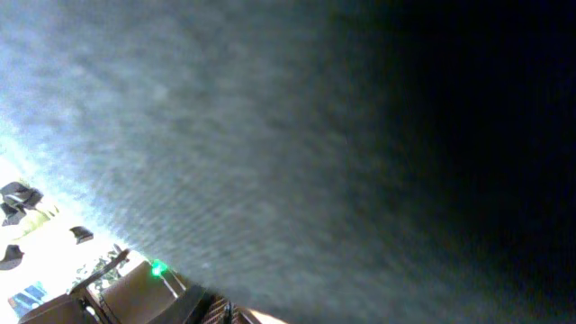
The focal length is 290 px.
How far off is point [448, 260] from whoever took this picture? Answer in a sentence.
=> From the viewpoint of this photo, point [448, 260] is 6.0 centimetres away.
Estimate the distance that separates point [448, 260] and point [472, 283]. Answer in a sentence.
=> The vector from point [448, 260] to point [472, 283] has a length of 0.8 centimetres.
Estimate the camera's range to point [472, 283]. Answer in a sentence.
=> In camera coordinates, point [472, 283] has a depth of 6.1 centimetres.
